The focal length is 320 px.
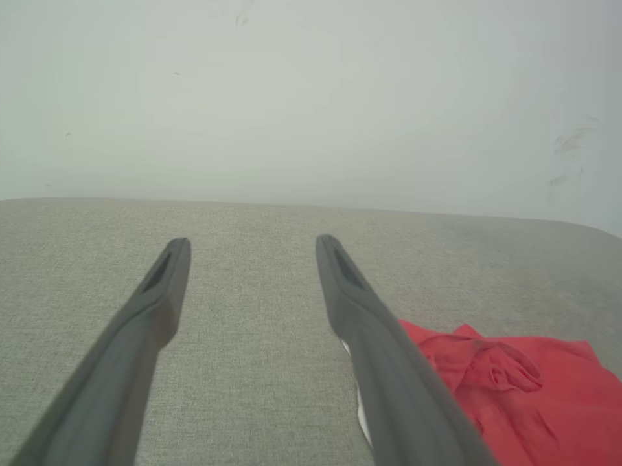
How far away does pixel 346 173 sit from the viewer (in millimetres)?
693

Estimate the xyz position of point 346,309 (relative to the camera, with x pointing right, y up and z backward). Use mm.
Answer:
(8, -19, -82)

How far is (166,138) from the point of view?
58.1 cm

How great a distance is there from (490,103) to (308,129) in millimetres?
374

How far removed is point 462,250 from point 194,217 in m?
0.364

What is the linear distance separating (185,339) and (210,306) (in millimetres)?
41

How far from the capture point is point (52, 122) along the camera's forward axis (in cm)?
52.5

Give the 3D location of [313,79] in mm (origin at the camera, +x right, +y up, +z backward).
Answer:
(4, 282, -578)

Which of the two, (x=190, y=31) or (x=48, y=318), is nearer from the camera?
(x=48, y=318)

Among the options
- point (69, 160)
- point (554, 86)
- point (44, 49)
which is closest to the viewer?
point (44, 49)

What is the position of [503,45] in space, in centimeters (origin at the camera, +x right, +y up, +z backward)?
(35.6, 35.0, -61.6)

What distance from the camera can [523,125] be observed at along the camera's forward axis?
71.4 centimetres

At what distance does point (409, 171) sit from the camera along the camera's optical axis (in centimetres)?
72.0

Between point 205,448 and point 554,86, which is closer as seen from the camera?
point 205,448

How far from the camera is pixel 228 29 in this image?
507mm

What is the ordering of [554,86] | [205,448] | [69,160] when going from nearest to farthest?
1. [205,448]
2. [69,160]
3. [554,86]

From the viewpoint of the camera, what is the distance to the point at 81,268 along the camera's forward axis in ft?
0.983

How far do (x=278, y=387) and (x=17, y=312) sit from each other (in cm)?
23.4

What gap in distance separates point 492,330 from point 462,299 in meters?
0.041

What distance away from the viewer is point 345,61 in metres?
0.572

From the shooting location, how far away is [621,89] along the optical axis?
0.712 meters

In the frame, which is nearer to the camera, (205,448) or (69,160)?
(205,448)

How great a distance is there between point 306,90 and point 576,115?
0.593 m
